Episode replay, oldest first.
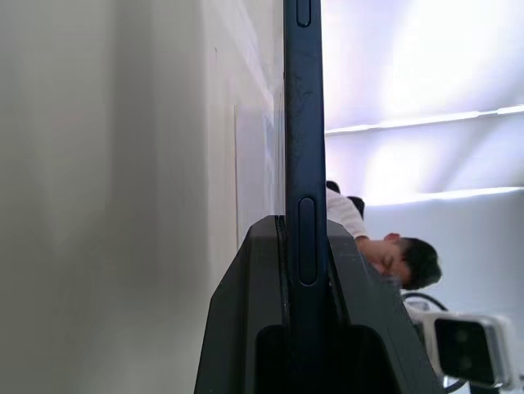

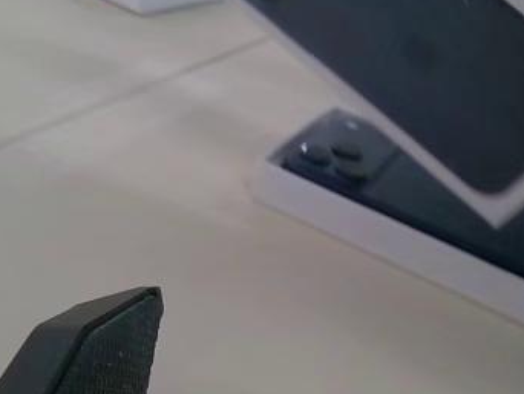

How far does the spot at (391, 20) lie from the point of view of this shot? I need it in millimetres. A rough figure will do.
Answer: About 198 mm
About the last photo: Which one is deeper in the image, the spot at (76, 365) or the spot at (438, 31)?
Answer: The spot at (438, 31)
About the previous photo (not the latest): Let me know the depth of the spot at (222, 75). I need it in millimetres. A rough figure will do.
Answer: About 242 mm
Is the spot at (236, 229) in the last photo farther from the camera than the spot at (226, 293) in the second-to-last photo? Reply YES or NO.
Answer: YES
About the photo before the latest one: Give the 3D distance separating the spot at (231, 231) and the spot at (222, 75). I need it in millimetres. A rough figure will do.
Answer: About 117 mm
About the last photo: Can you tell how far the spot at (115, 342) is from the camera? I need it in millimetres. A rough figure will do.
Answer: About 83 mm
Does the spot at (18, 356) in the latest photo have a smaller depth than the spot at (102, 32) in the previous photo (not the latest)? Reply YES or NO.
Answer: YES
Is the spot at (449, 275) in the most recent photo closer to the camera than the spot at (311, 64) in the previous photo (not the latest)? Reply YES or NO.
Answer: NO
